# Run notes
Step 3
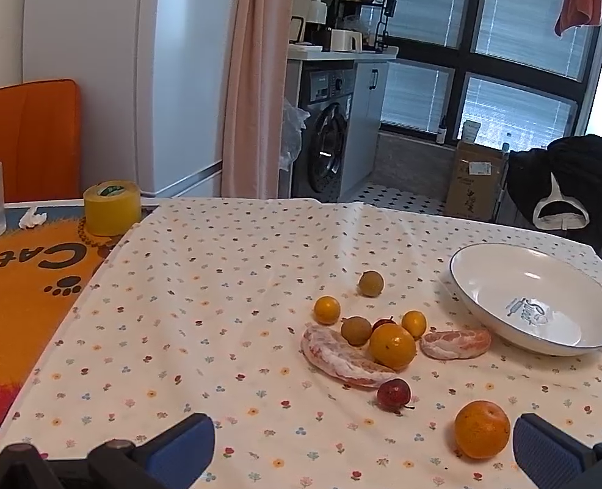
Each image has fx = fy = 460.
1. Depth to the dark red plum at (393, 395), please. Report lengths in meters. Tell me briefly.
About 0.32 m.
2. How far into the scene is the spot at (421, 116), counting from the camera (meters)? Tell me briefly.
Roughly 2.88 m.
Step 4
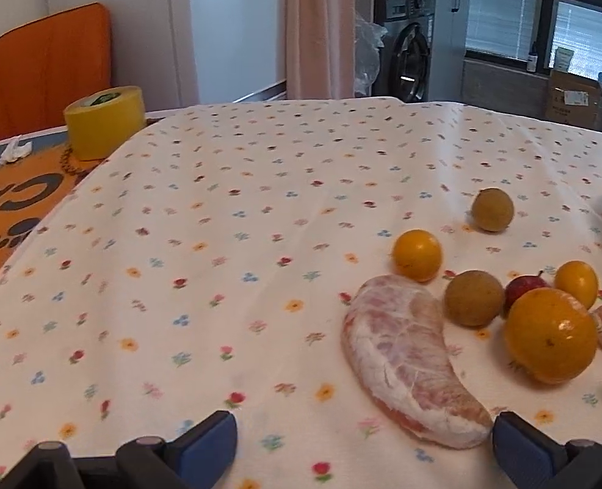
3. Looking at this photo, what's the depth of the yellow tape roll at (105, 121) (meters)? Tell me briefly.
The yellow tape roll at (105, 121) sits about 0.38 m away.
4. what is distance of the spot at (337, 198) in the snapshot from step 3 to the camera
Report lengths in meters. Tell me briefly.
Roughly 2.51 m.
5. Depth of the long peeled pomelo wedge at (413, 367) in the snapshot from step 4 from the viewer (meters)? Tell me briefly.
Roughly 0.16 m.
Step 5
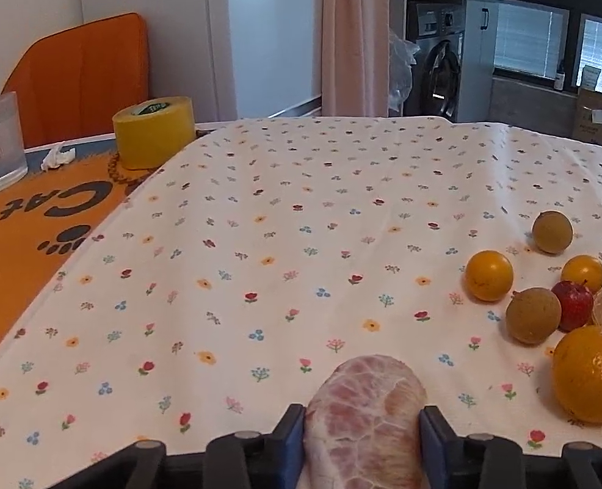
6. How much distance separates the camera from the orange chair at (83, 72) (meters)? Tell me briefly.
Maybe 0.91 m.
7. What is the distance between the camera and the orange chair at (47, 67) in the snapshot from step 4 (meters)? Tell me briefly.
That's 0.87 m.
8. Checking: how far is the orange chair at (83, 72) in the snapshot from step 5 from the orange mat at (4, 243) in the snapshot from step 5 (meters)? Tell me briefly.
I get 0.75 m.
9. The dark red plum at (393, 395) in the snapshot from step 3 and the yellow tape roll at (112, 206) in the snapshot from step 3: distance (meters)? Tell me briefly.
Roughly 0.42 m in a straight line.
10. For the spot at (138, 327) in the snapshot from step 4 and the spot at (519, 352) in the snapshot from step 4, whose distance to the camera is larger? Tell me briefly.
That would be the spot at (138, 327) in the snapshot from step 4.
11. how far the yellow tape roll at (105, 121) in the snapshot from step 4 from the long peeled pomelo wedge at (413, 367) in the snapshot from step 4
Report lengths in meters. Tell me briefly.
approx 0.36 m
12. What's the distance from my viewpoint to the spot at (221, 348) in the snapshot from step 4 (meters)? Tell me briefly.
The depth is 0.19 m.
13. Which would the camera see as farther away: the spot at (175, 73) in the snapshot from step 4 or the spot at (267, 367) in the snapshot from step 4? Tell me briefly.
The farther one is the spot at (175, 73) in the snapshot from step 4.
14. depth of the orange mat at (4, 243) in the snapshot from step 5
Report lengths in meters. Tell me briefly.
Somewhere near 0.32 m.
